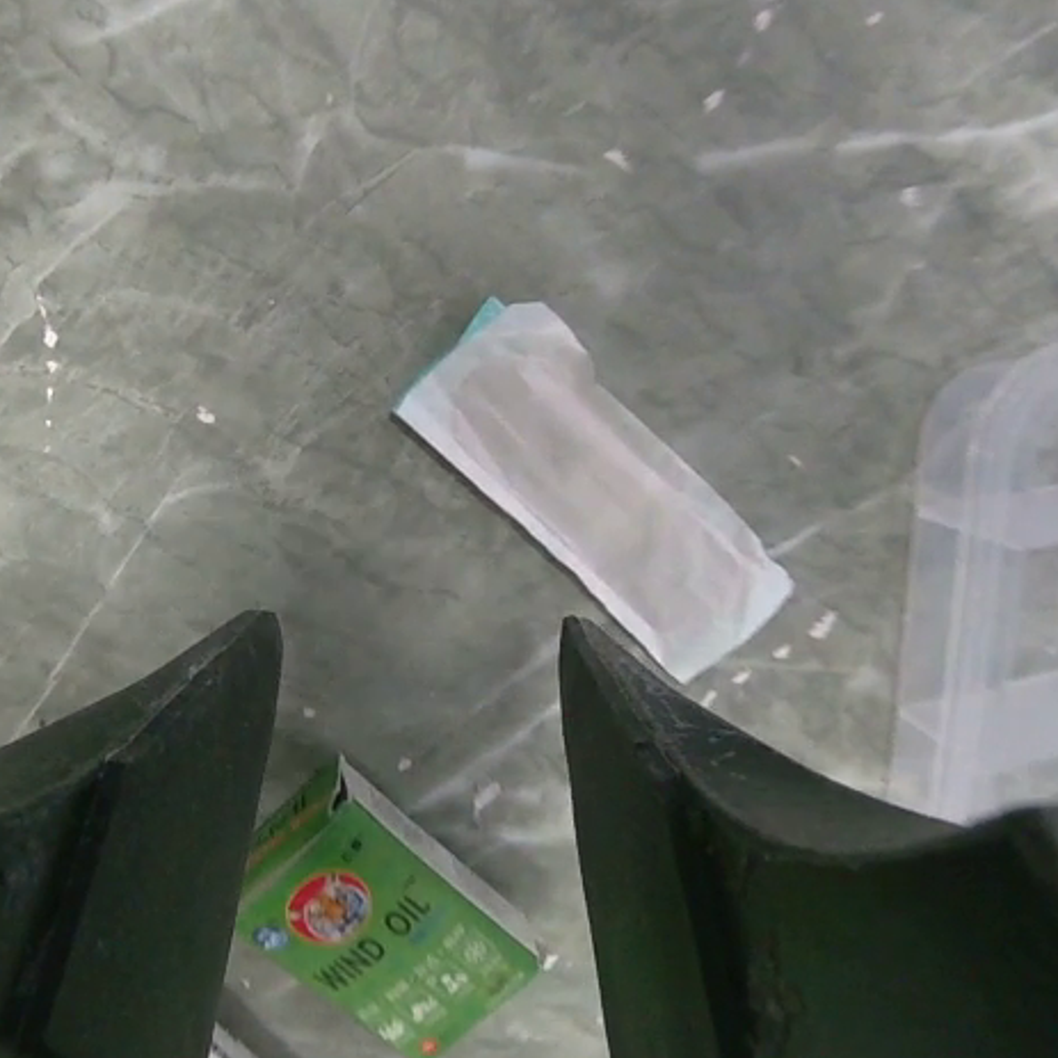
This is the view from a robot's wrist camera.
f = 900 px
Where would the box near x=355, y=901 land, bottom or top, once the image is given a quarter-turn clockwise?
Answer:
top
If the camera rolled a full turn around its lens axis, which side of the image would the box near x=355, y=901 be on, right or left?
Answer:
left
